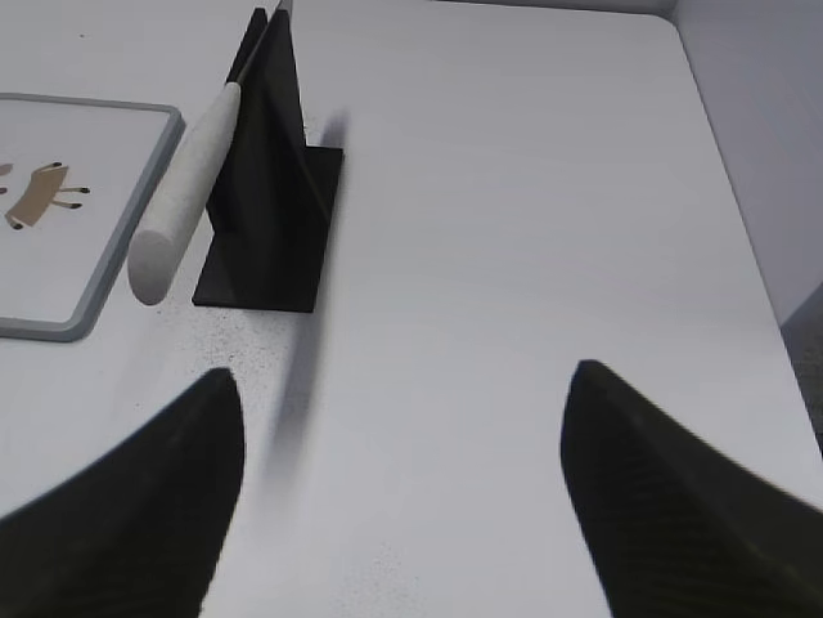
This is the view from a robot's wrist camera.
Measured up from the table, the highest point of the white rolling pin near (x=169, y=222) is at fifteen centimetres.
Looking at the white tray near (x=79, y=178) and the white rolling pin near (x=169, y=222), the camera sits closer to the white rolling pin.
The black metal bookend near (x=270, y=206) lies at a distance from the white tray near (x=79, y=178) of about seventeen centimetres.
